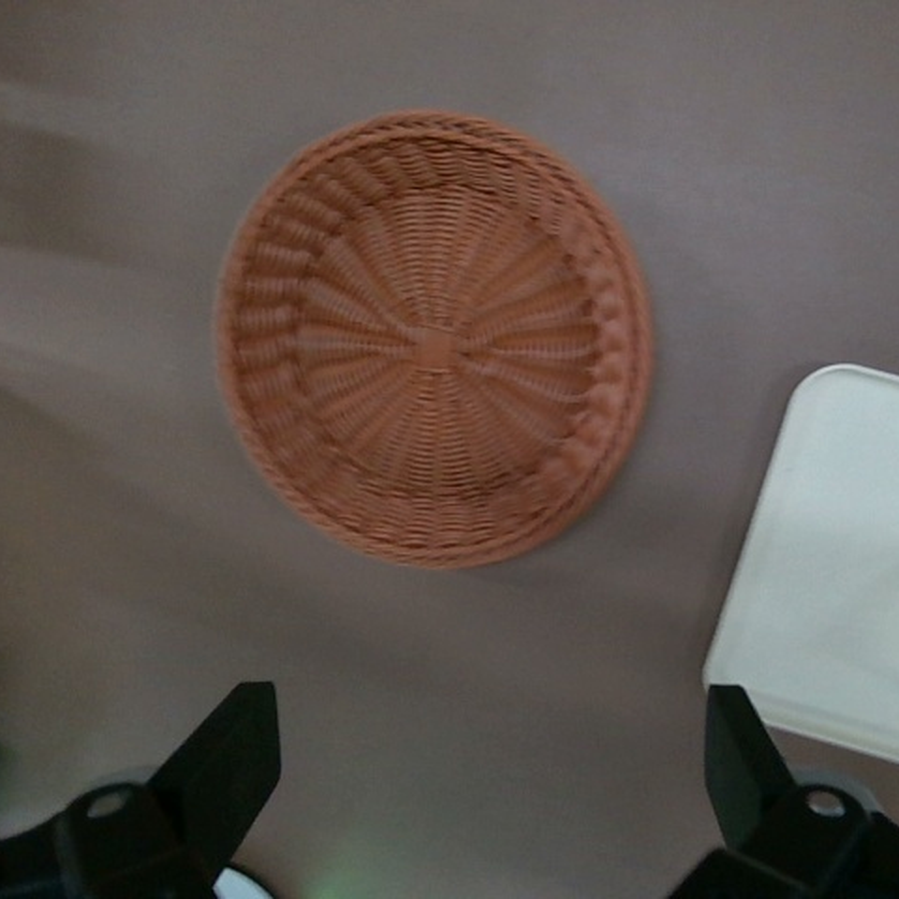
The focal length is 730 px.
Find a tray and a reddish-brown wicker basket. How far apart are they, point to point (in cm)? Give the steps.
Tray: pixel (890, 463), depth ≈ 49.6 cm
Reddish-brown wicker basket: pixel (437, 317), depth ≈ 50.4 cm
Offset across the image ≈ 32.7 cm
Depth offset = 50.4 - 49.6 = 0.8 cm
Total distance = √(offset across the image² + depth offset²) = √(32.7² + 0.8²) = 32.7 cm
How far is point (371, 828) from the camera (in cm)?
60.6
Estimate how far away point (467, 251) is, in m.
0.493
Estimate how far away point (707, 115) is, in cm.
47.3
